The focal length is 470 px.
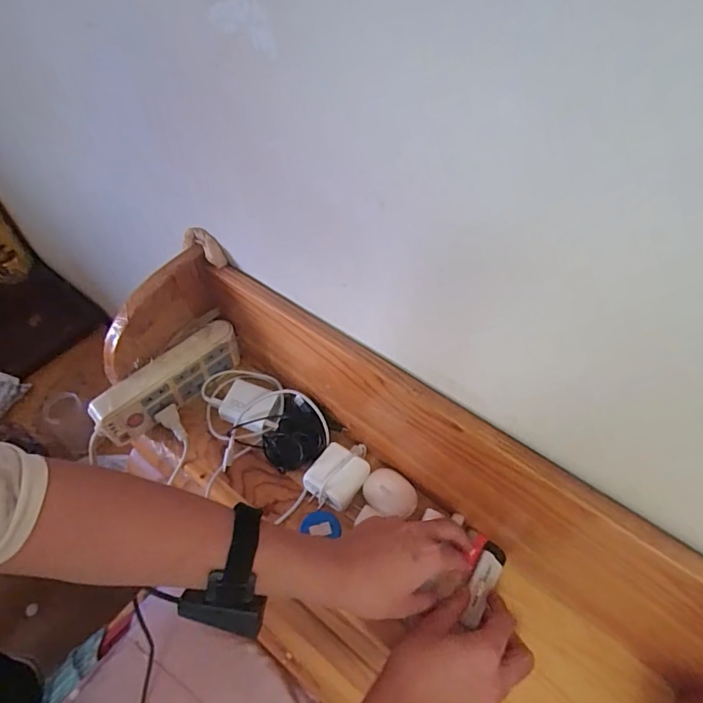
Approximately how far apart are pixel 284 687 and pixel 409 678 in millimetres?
423

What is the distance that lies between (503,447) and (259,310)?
26.9 centimetres

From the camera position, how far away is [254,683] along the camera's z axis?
0.69 m

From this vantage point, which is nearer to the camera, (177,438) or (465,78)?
(465,78)

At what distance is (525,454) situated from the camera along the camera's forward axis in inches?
14.77

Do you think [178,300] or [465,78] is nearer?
[465,78]

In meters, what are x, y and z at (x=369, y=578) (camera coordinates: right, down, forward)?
(0.015, 0.179, 0.372)

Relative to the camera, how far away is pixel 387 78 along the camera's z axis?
0.35 meters

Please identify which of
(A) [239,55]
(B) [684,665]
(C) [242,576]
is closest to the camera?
(A) [239,55]

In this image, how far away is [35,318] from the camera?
101.7cm

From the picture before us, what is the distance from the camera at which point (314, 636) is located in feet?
1.80

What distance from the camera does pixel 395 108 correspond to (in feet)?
1.27

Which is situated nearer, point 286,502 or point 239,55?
point 239,55

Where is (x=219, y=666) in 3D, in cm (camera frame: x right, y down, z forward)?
(-19.6, 46.8, 70.1)

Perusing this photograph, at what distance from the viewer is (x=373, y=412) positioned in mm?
480

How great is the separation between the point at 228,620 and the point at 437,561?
183mm

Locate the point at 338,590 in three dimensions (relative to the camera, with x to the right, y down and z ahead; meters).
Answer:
(-0.010, 0.186, 0.367)

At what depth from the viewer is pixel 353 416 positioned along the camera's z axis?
52.1 centimetres

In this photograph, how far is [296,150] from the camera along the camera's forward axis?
438 mm

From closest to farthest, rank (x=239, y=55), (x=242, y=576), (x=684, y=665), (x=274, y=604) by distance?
(x=239, y=55)
(x=242, y=576)
(x=684, y=665)
(x=274, y=604)

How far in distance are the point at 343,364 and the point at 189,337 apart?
0.638 feet

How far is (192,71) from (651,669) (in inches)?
26.30

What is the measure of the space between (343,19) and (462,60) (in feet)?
0.38
